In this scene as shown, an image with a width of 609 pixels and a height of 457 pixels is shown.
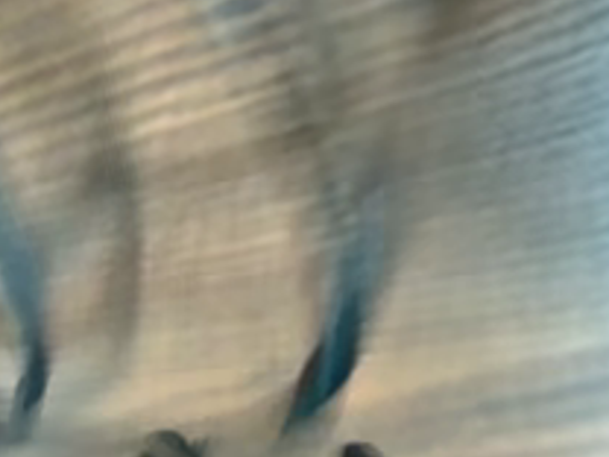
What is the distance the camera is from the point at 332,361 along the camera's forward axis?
0.163m

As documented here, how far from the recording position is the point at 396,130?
0.406 ft

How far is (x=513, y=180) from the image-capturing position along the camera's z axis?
12.2 cm

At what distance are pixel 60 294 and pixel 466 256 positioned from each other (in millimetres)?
85

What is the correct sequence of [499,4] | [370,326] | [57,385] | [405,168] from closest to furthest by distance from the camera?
1. [499,4]
2. [405,168]
3. [370,326]
4. [57,385]

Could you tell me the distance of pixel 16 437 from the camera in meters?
0.235

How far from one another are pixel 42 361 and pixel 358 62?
0.116m

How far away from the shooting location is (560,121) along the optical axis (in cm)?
11.3

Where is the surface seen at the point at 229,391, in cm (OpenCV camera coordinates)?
(-1.4, 3.0, 18.2)

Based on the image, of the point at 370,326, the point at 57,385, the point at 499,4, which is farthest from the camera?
the point at 57,385

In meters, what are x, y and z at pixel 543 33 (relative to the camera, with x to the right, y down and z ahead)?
(0.027, -0.022, 0.106)

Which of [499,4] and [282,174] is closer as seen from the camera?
[499,4]

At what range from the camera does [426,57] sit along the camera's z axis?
0.114 meters

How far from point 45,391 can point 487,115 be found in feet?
0.437

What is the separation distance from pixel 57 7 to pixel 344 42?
4.4 cm

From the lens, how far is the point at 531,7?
10.4cm

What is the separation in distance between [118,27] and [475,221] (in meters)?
0.056

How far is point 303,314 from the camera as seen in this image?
157mm

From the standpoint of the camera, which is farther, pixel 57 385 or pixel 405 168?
pixel 57 385

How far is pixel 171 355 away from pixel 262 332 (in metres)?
0.025

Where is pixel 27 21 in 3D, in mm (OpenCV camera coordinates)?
(-41, -30, 137)

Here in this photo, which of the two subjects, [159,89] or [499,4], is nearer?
[499,4]

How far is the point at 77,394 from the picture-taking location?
0.679 ft
